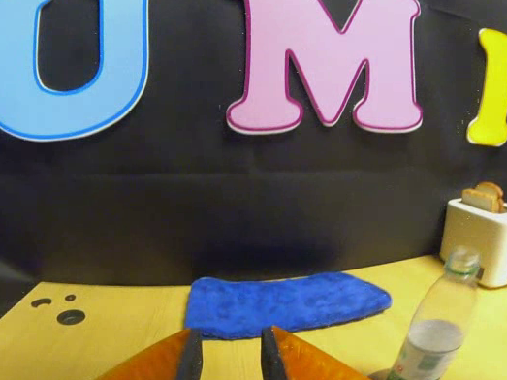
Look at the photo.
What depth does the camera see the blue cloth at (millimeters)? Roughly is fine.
485
